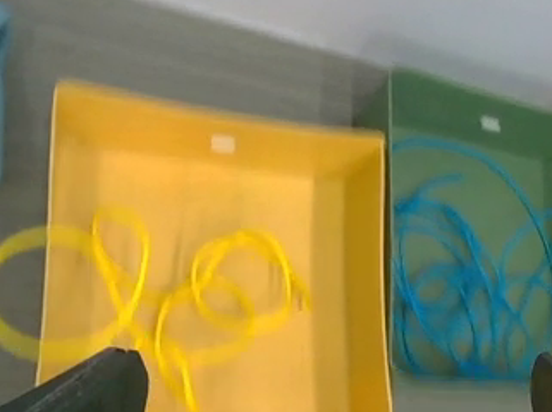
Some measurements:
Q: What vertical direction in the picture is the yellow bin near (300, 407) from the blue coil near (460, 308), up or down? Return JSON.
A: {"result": "down"}
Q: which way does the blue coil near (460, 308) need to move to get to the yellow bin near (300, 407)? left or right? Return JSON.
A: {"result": "left"}
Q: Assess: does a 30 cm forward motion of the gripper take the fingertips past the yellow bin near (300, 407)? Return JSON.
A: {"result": true}
